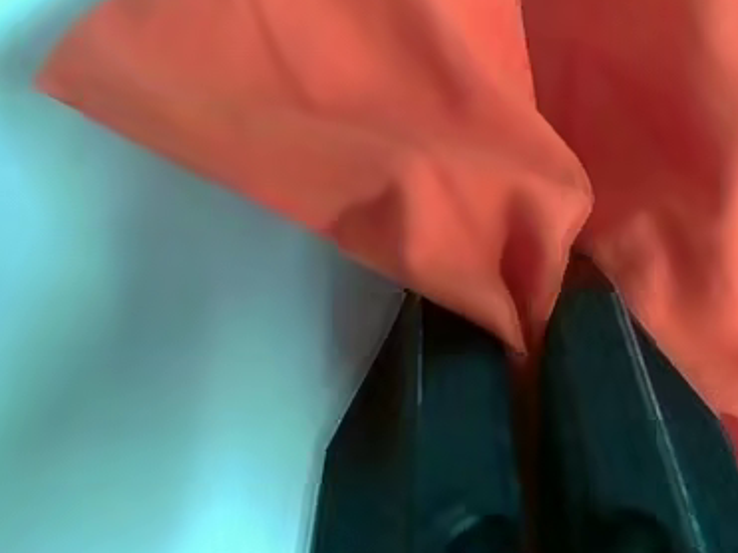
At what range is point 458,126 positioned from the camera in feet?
0.24

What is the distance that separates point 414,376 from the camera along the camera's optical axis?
6.3 centimetres

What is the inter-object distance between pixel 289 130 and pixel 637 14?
0.04m

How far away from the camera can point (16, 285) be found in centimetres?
8.0

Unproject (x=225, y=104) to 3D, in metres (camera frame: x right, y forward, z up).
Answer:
(-0.012, 0.070, 0.015)

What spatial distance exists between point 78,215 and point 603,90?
0.194 ft

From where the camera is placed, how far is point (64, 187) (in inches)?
3.17

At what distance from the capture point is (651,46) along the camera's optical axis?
3.39 inches

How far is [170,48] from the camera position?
0.07m

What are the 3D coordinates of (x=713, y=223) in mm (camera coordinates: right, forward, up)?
(41, 89, 6)

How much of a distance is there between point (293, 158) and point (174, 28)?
0.01m

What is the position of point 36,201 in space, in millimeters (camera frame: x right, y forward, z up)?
(-32, 79, 7)

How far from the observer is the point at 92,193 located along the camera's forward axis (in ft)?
0.27

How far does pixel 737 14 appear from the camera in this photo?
0.281ft

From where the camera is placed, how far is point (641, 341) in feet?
0.22
